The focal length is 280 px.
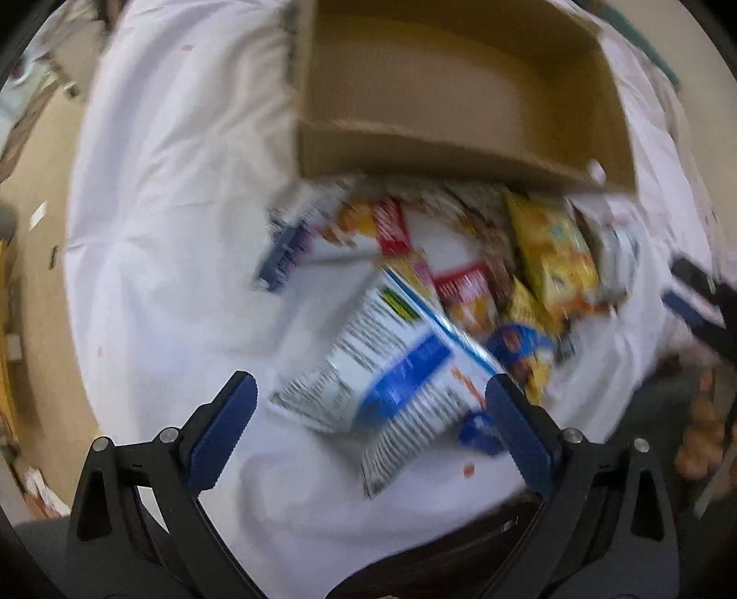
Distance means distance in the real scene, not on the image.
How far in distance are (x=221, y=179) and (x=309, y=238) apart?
0.09 meters

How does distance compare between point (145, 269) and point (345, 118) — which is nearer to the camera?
point (145, 269)

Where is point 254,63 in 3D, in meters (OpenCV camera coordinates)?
(-0.109, -0.218, 0.184)

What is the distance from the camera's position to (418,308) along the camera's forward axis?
0.417 ft

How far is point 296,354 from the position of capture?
0.568ft

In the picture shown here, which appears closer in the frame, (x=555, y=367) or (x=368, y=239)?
(x=368, y=239)

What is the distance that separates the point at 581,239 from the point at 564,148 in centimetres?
12.8

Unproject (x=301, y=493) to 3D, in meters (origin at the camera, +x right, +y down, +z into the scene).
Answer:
(-0.047, 0.135, 0.155)

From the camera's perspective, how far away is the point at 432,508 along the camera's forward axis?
16.4 centimetres

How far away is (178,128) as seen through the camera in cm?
16.8

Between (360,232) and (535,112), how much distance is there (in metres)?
0.26

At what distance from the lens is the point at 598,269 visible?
0.18 m

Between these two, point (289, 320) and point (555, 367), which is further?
point (555, 367)

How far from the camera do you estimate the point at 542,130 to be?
0.756ft

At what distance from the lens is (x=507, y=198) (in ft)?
0.62

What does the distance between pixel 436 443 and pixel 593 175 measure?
0.952 feet

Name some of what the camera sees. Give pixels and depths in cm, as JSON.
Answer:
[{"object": "yellow packet", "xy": [553, 249], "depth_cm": 17.3}, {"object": "open cardboard box", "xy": [461, 92], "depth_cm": 20.4}]

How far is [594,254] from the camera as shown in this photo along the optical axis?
18.3cm
